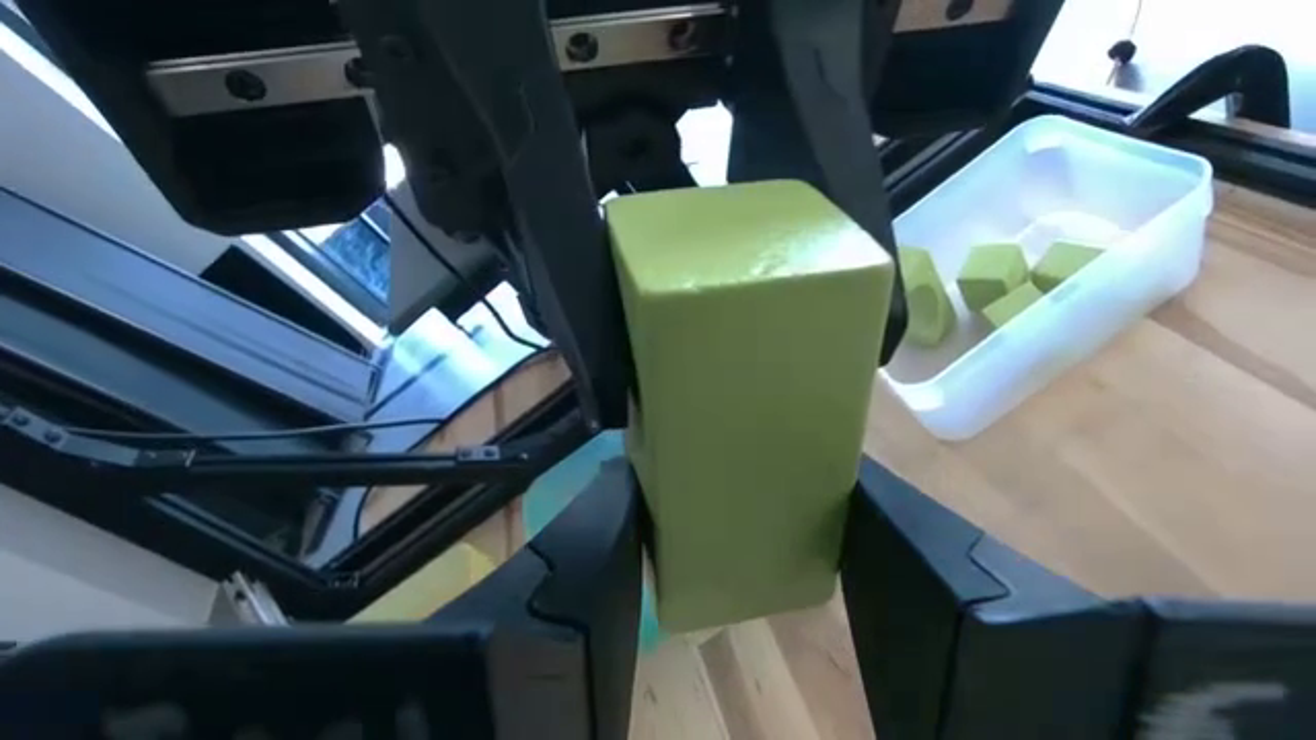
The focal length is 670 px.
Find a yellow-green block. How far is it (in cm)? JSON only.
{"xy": [755, 276], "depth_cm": 7.3}
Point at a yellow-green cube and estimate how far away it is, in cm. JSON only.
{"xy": [926, 290], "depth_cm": 41.3}
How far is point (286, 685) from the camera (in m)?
0.036
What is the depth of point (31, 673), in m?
0.036
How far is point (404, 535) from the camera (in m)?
0.634
